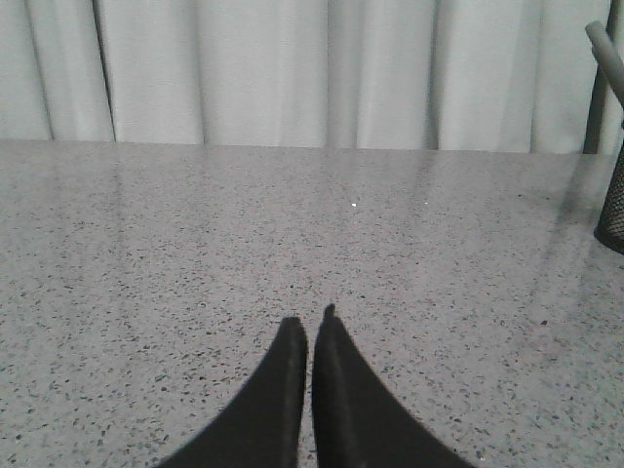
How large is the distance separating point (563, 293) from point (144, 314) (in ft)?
0.866

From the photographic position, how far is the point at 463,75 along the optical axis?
621 mm

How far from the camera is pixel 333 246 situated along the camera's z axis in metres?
0.366

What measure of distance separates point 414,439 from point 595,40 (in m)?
0.382

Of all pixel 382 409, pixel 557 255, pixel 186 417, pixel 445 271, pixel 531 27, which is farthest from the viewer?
pixel 531 27

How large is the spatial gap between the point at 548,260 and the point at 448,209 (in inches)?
4.34

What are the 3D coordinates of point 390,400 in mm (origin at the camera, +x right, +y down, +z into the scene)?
(13, 30, 78)

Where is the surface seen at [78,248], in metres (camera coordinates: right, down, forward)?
(-0.167, 0.024, 0.345)

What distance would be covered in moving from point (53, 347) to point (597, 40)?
16.02 inches

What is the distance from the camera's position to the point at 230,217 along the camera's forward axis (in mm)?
407

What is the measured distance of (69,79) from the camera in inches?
22.20

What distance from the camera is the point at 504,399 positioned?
8.98 inches

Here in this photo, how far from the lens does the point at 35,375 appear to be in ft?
0.750

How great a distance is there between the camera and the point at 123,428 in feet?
0.664

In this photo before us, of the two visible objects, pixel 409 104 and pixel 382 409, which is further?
pixel 409 104

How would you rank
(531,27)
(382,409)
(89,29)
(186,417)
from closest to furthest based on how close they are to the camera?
(382,409)
(186,417)
(89,29)
(531,27)

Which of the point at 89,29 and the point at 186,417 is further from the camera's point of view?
the point at 89,29

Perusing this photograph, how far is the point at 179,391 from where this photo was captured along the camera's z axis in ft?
0.727

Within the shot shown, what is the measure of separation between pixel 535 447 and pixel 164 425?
0.156 meters

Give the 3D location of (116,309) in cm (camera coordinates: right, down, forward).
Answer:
(-11.3, 5.4, 27.8)

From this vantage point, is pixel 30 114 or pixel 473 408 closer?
pixel 473 408

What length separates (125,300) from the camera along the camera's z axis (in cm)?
28.7

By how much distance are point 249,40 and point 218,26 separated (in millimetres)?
40
